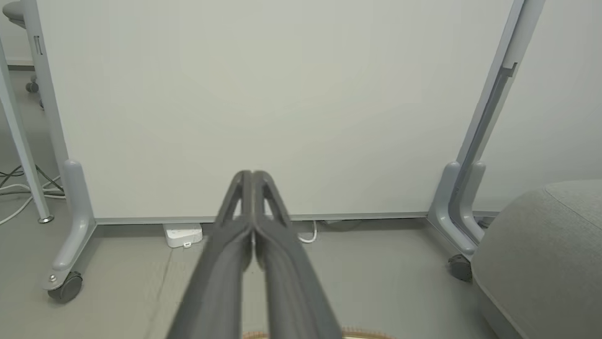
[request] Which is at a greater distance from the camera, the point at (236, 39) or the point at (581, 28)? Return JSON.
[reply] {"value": "point at (581, 28)"}
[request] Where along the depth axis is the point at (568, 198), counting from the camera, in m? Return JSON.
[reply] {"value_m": 0.537}
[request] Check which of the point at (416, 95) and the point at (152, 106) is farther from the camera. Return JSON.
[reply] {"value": "point at (416, 95)"}
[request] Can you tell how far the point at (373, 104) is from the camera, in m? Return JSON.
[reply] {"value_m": 0.719}
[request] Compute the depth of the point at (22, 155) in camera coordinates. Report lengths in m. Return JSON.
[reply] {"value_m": 0.699}
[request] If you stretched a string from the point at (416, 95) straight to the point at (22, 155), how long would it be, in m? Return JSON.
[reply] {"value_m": 1.017}
